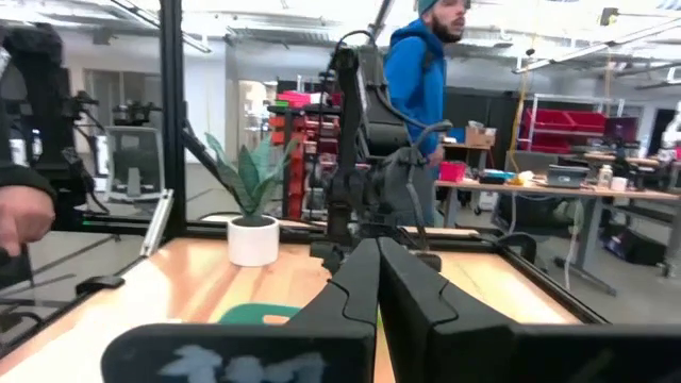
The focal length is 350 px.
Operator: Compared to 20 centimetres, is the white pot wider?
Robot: Nope.
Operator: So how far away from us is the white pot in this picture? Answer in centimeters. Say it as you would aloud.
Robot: Sixty-three centimetres.
